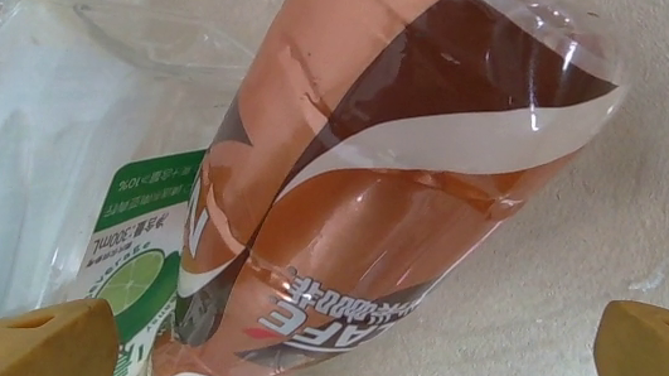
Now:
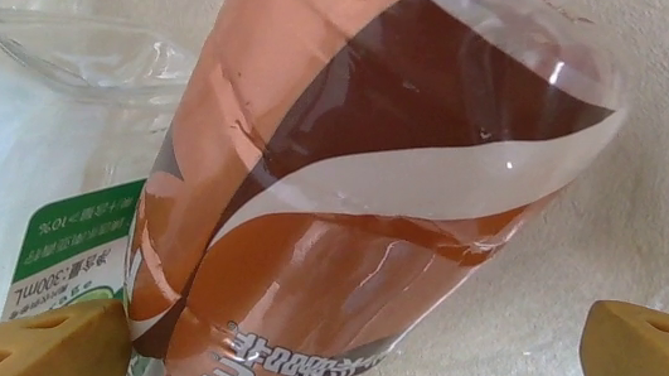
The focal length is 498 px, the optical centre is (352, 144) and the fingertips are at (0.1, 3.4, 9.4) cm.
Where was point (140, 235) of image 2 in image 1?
[205, 196]
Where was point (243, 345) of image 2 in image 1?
[299, 288]
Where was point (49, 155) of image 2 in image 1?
[127, 123]
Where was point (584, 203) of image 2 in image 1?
[593, 181]
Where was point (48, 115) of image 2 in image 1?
[128, 88]
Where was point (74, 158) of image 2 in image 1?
[148, 126]
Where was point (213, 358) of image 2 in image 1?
[271, 302]
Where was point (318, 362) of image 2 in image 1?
[361, 305]
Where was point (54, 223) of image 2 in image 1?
[131, 182]
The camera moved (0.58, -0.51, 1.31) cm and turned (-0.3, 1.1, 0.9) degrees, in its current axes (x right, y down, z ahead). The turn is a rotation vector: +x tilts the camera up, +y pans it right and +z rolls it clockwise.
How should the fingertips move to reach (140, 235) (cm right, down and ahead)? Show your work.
Same point in image 1: (205, 196)
Lens distortion: small
With the camera's turn undone = (205, 196) rotated by (0.3, -1.1, -0.9) degrees = (195, 196)
Shift in x = 195 - 140 = 55 px
Pixels from centre = 195 - 352 = -157 px
Depth = (focal length * move right - pixels from centre * move ahead) / shift = (498 * 0.58 - (-157) * 1.31) / 55 = (288.84 - (-205.67)) / 55 = 494.51 / 55 = 9.0 cm
Right of the camera = (x - centre x) * depth / focal length = (140 - 352) * 9.0 / 498 = -3.8 cm
Down from the camera = (y - centre y) * depth / focal length = (235 - 144) * 9.0 / 498 = 1.6 cm
Offset = (right, down, depth) - fingertips = (-3.8, 1.6, 9.0) - (0.1, 3.4, 9.4) = (-3.9, -1.8, -0.4) cm
Between the fingers? maybe
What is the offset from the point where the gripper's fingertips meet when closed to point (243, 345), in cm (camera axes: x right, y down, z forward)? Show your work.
Same point in image 1: (299, 288)
Lens distortion: small
With the camera's turn undone = (299, 288) rotated by (0.3, -1.1, -0.9) degrees = (292, 286)
Shift in y = 286 - 345 = -59 px
Pixels from centre = 286 - 144 = 142 px
Depth = (focal length * move down - pixels from centre * move ahead) / shift = (498 * (-0.51) - 142 * 1.31) / (-59) = (-253.98 - 186.02) / (-59) = -440 / (-59) = 7.5 cm
Right of the camera = (x - centre x) * depth / focal length = (243 - 352) * 7.5 / 498 = -1.6 cm
Down from the camera = (y - centre y) * depth / focal length = (345 - 144) * 7.5 / 498 = 3.0 cm
Offset = (right, down, depth) - fingertips = (-1.6, 3.0, 7.5) - (0.1, 3.4, 9.4) = (-1.7, -0.4, -1.9) cm
Between the fingers? maybe
